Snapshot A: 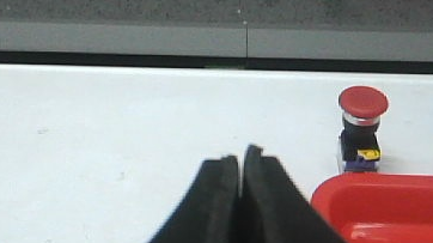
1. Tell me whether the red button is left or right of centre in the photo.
Right
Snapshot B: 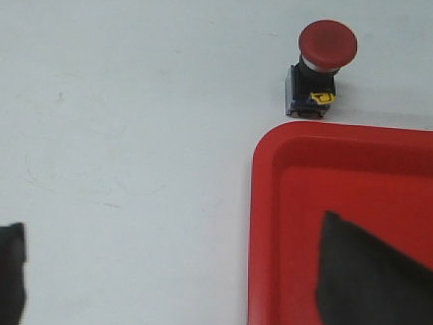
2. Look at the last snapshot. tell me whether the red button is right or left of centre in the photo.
Right
